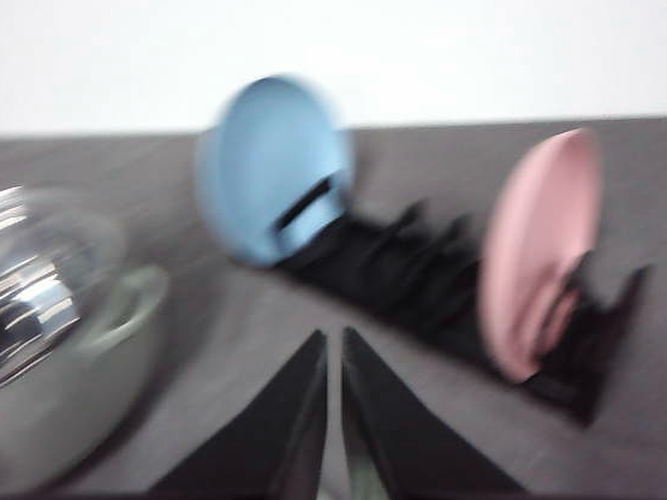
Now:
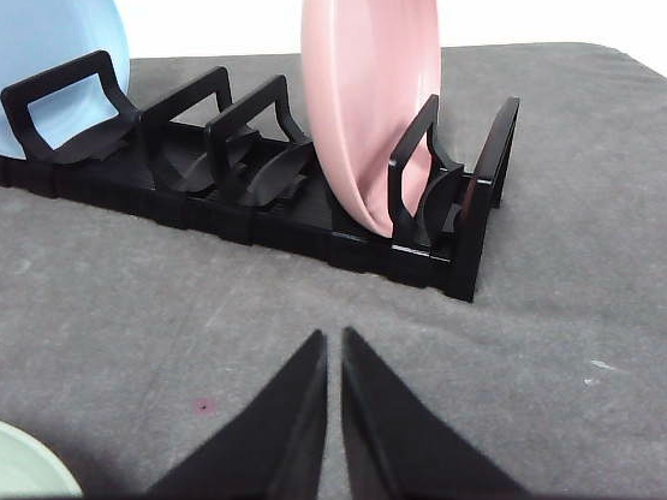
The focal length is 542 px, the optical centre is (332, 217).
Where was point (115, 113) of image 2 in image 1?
[338, 216]
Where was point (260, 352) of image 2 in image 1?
hidden
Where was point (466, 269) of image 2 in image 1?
[586, 409]
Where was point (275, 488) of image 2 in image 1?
on the gripper
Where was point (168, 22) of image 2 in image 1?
[362, 100]
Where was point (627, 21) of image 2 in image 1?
out of view
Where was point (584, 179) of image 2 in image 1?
out of view
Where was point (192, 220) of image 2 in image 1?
[391, 324]
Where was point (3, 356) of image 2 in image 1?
hidden
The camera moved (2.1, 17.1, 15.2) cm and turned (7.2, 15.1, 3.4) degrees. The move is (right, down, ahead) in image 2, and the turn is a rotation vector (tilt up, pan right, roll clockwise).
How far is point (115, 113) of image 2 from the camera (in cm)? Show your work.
In image 1: (338, 216)
Lens distortion: small
Corrected for the turn = (338, 216) rotated by (-7.2, -15.1, -3.4) degrees = (194, 290)
Disparity in y = 290 - 113 = 177 px
Pixels from centre = 290 - 217 = 73 px
Depth = (focal length * move down - pixels from centre * move ahead) / disparity = (542 * 17.1 - 73 * 15.2) / 177 = (9268.2 - 1109.6) / 177 = 8158.6 / 177 = 46.1 cm
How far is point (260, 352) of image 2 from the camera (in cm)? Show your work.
In image 1: hidden, so can't triangulate
Depth by eye ≈ 27.8 cm
